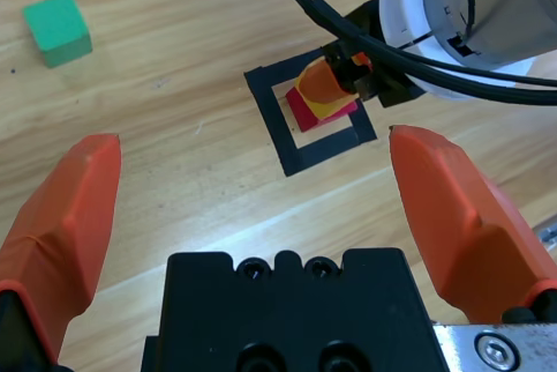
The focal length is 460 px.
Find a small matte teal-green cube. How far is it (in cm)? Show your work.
Location: (57, 23)
Edge pixels: (34, 40), (82, 19)
Apparent span = sqrt((82 - 34)^2 + (40 - 19)^2) = 52 px
True span ≈ 3.9 cm
Distance = focal length * true span / apparent span = 460 * 3.9 / 52 = 34.5 cm
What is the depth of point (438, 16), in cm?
23.2
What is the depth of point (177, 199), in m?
0.384
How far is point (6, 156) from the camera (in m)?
0.363
